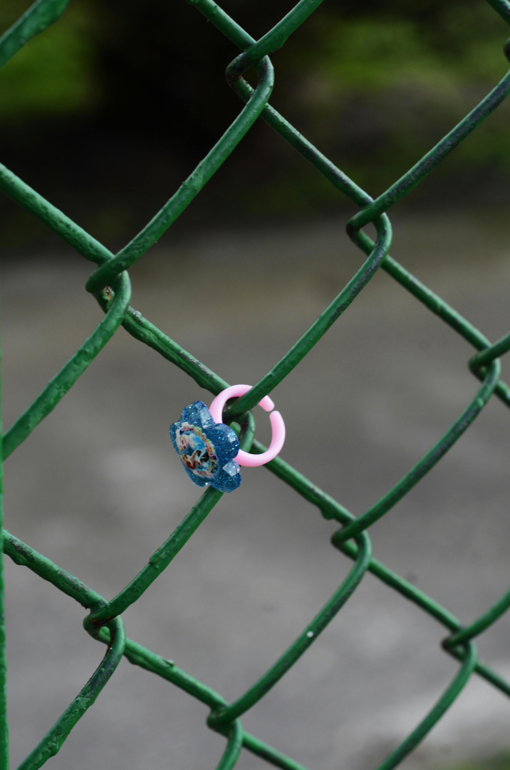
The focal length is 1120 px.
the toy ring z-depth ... 9.4 inches
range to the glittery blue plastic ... 8.5 inches
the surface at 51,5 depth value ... 6.9 inches
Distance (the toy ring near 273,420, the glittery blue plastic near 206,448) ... 1.0 inches
